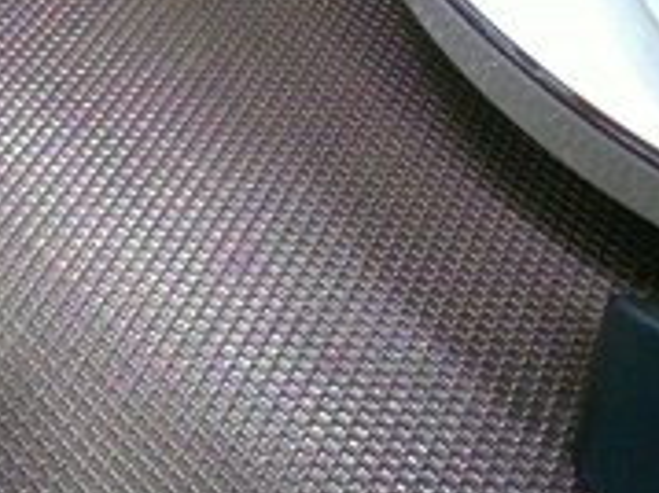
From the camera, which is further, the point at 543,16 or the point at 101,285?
the point at 543,16

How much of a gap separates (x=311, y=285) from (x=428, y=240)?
0.064 feet

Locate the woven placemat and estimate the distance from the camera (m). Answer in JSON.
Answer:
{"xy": [138, 229], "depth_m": 0.116}

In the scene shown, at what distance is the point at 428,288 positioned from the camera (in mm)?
119

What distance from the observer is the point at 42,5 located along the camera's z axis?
0.445 feet

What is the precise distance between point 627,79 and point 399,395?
2.39 inches

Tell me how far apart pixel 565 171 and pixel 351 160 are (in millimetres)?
33

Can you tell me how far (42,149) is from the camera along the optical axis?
12.1 cm

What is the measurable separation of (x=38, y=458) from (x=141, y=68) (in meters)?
0.067

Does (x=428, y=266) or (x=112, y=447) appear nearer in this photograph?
(x=112, y=447)

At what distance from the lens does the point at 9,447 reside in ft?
0.318

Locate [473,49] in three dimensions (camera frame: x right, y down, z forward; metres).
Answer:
(0.017, -0.024, 0.105)

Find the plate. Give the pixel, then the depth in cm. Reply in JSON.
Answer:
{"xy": [576, 97], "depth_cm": 9.5}

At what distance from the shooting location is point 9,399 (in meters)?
0.100

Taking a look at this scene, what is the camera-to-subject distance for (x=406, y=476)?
0.343ft

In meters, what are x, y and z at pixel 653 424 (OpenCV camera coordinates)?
(0.031, 0.018, 0.084)

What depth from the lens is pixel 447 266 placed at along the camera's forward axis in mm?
122

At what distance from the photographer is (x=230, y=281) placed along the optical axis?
0.376 ft
